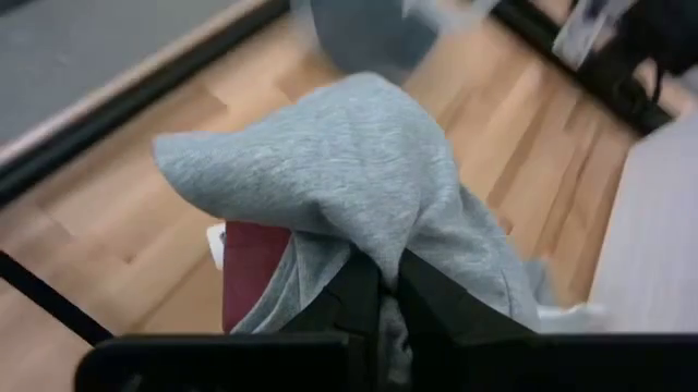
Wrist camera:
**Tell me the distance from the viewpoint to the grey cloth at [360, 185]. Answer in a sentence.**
The distance from the camera to the grey cloth at [360, 185] is 0.090 m.

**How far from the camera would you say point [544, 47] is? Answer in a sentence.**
From where the picture was taken, point [544, 47] is about 0.521 m away.

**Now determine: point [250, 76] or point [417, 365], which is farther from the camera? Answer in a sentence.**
For point [250, 76] versus point [417, 365], the deeper object is point [250, 76].

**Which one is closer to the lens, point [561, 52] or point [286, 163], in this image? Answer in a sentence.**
When point [561, 52] and point [286, 163] are compared by distance to the camera, the closer is point [286, 163].

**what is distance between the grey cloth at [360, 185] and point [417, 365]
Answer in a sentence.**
Point [417, 365] lies at a distance from the grey cloth at [360, 185] of about 0.044 m.

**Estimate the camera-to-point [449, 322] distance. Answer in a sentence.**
The z-distance from the camera to point [449, 322] is 0.062 m.

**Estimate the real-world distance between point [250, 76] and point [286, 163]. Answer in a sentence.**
In the real scene, point [250, 76] and point [286, 163] are separated by 0.323 m, point to point.

